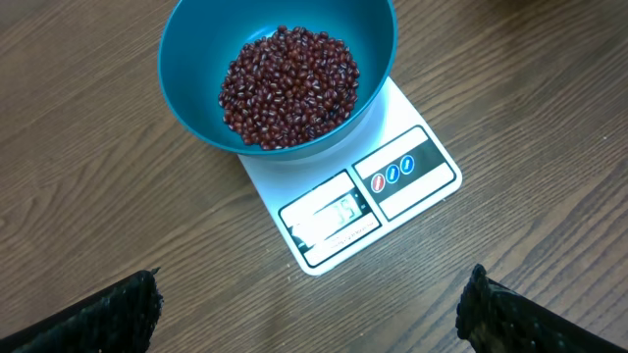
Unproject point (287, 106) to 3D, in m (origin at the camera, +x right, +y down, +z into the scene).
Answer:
(-0.023, -0.058, 0.258)

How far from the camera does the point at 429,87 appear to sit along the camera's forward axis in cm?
30.1

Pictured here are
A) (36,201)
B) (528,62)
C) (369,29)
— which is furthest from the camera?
(36,201)

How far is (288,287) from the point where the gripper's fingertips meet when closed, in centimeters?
18.5

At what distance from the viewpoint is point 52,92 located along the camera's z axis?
14.41 inches

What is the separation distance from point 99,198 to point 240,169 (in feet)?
0.490

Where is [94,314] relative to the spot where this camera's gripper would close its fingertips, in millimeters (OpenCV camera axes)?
(-48, -4, -26)

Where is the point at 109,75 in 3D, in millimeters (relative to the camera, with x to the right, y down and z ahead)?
(-236, -118, 361)

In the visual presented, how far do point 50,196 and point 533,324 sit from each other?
41.4 centimetres

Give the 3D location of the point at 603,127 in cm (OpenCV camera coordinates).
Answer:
(24.5, -4.2, 26.9)

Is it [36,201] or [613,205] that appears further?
[36,201]

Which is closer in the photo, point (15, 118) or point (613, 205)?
point (613, 205)

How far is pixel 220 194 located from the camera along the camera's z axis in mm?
300

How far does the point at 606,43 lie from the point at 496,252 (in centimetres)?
22.2

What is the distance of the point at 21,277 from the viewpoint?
307 millimetres

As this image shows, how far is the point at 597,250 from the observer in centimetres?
24.5

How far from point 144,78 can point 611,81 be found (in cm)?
45.7

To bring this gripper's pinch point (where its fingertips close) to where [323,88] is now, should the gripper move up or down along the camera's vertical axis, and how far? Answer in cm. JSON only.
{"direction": "up", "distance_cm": 10.6}

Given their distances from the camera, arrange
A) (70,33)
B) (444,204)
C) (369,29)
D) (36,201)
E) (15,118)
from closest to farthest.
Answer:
(369,29)
(444,204)
(36,201)
(15,118)
(70,33)

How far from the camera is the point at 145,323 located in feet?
0.294

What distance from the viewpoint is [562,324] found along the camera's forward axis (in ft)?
0.214

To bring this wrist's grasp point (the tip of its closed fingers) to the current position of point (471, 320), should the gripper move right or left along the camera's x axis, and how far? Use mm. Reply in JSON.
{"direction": "right", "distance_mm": 47}

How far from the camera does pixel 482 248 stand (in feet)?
0.842

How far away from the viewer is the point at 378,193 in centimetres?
26.3

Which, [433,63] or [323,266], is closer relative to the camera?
[323,266]

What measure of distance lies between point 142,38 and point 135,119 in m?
0.105

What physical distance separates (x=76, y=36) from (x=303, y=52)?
12.29 inches
